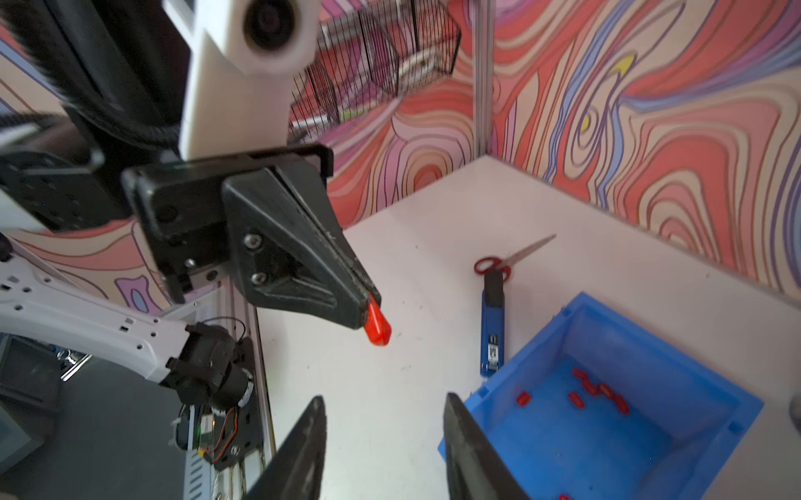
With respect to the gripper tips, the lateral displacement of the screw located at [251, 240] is sixty-four millimetres to the left.
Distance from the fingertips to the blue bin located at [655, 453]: four hundred nine millimetres.
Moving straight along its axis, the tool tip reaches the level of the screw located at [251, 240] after fifty-five millimetres.
